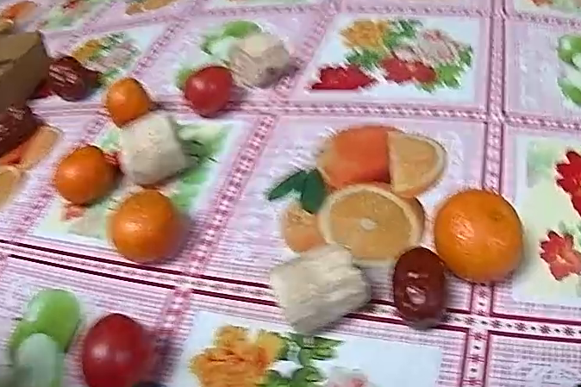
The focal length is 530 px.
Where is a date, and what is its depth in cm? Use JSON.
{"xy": [420, 287], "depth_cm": 19.1}
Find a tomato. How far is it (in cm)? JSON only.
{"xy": [116, 356], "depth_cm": 17.5}
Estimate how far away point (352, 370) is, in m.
0.190
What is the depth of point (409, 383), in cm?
18.5
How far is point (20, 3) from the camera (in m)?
0.521
